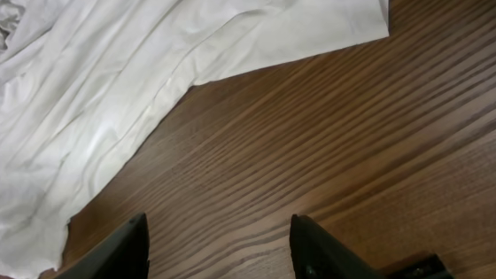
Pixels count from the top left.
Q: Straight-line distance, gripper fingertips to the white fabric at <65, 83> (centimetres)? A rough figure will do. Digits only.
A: 31
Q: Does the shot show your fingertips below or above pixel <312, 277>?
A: above
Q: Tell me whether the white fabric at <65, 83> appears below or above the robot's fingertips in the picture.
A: above
